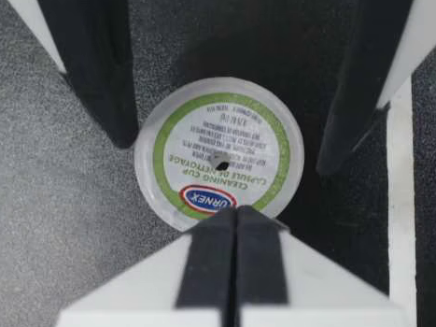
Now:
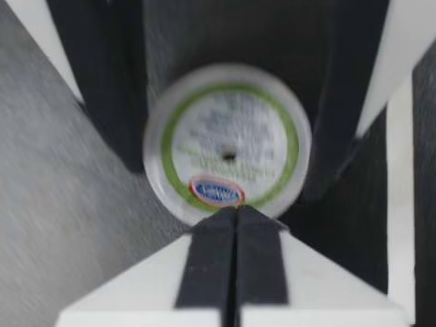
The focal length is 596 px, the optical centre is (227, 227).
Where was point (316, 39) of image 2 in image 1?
[316, 50]
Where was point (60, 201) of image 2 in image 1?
[59, 208]
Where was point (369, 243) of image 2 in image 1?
[369, 251]
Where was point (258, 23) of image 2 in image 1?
[258, 35]
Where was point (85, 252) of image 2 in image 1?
[83, 260]
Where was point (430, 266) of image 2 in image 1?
[432, 274]
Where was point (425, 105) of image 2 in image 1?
[424, 114]
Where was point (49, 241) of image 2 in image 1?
[47, 248]
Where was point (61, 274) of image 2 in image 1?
[58, 281]
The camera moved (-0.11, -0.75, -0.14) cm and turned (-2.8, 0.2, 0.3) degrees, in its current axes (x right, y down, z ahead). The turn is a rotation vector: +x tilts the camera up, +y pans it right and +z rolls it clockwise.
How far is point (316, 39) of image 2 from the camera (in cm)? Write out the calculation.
Same point in image 1: (316, 50)
Lens distortion: small
Without the rotation = (316, 50) rotated by (2.8, -0.2, -0.3) degrees = (314, 17)
Parallax in y = 17 - 39 = -22 px
Pixels from centre = 17 - 227 = -210 px
Depth = (focal length · move down - pixels from centre · move ahead) / parallax = (596 · (-0.75) - (-210) · (-0.14)) / (-22) = (-447 - 29.4) / (-22) = -476.4 / (-22) = 21.7 cm
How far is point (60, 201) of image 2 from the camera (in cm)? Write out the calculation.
Same point in image 1: (59, 208)
Lens distortion: small
Without the rotation = (59, 208) rotated by (2.8, -0.2, -0.3) degrees = (56, 180)
Parallax in y = 180 - 201 = -21 px
Pixels from centre = 180 - 227 = -47 px
Depth = (focal length · move down - pixels from centre · move ahead) / parallax = (596 · (-0.75) - (-47) · (-0.14)) / (-21) = (-447 - 6.58) / (-21) = -453.58 / (-21) = 21.6 cm
